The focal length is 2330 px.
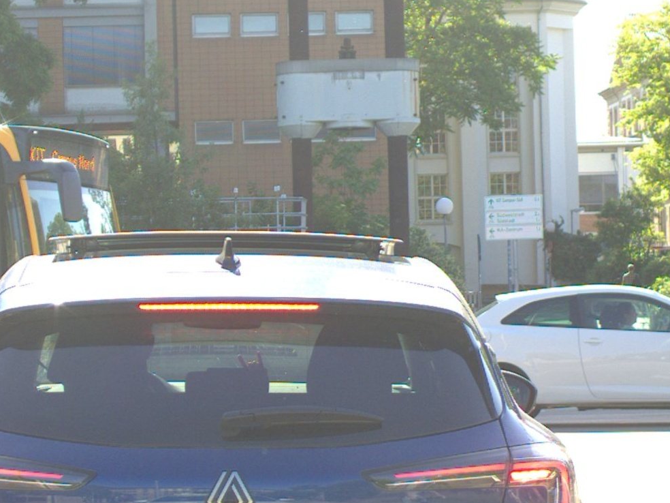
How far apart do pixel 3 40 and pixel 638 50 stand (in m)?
30.7

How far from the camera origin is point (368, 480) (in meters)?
4.93

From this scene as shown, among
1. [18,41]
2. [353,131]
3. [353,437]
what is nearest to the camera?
[353,437]

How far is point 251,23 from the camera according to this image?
7968cm

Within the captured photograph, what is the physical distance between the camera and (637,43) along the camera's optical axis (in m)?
79.6

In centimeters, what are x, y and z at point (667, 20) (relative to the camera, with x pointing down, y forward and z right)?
(-772, 7883, 1120)

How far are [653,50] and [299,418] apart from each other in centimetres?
7559

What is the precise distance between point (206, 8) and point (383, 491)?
75.4m

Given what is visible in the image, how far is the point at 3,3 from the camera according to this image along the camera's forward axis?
5436 centimetres

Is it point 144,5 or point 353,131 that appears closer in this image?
point 353,131

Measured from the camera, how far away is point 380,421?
493 centimetres

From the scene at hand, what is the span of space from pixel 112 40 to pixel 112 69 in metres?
0.99

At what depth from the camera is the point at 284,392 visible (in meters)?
4.93

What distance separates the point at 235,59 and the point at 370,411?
7501 cm

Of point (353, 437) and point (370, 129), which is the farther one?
point (370, 129)

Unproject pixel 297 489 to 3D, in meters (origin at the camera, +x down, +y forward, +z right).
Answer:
(0.49, 4.89, -0.08)

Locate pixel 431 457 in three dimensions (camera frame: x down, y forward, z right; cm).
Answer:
(44, 503, 21)

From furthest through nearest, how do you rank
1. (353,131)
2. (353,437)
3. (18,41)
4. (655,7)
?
(655,7) > (353,131) > (18,41) > (353,437)

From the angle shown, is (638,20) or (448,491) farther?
(638,20)

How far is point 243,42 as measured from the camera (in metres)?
79.6

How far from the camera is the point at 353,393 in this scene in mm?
4908

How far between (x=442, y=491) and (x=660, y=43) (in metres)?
75.7

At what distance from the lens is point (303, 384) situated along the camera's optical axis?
16.3 ft
